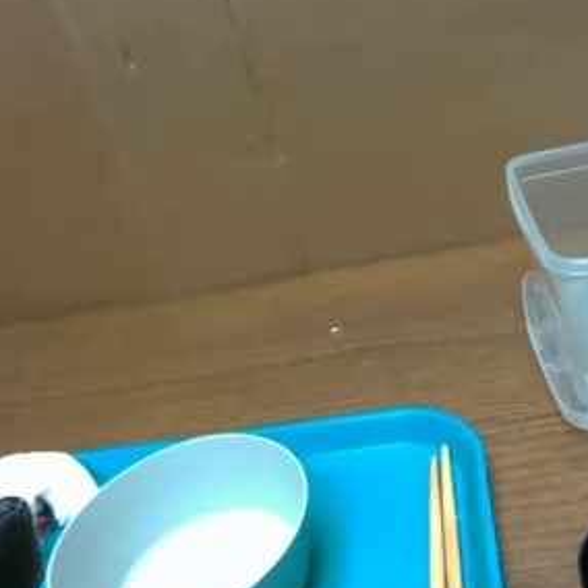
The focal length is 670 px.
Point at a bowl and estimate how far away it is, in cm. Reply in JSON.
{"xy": [177, 578], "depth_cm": 33.6}
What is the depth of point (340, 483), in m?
0.38
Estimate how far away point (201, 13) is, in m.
0.55
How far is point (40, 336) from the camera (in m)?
0.68
